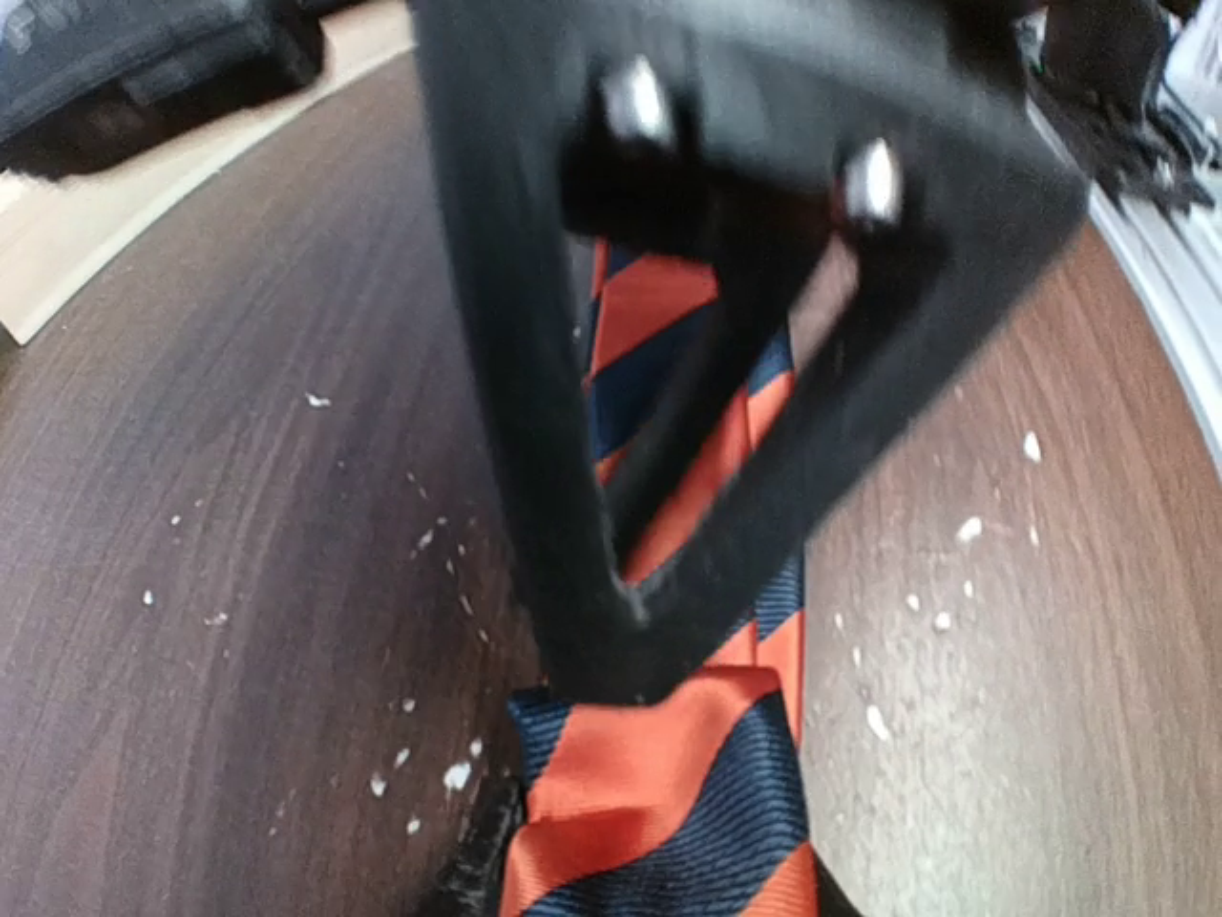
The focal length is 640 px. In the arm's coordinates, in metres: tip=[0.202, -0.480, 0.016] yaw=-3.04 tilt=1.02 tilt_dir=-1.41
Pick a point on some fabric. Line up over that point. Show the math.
Fabric: at (663, 810)
Where the gripper would land: (634, 811)
Gap right in the picture ≈ 0.005 m
Gap up in the picture ≈ -0.002 m
Picture right, in the arm's axes = (cos(yaw), sin(yaw)) = (cos(-3.04), sin(-3.04)) = (-0.995, -0.101)
Picture up, in the arm's axes = (-sin(yaw), cos(yaw)) = (0.101, -0.995)
Move = gap right * picture right + gap up * picture up = 0.005 * (-0.995, -0.101) + (-0.002) * (0.101, -0.995) = (-0.005, 0.001) m
New position = tip + move = (0.202, -0.480) + (-0.005, 0.001) = (0.197, -0.479) m
Length of the move = sqrt((-0.005)^2 + 0.001^2) = 0.005 m
Lined up already (within 0.02 m)? 0.005 < 0.02, so yes
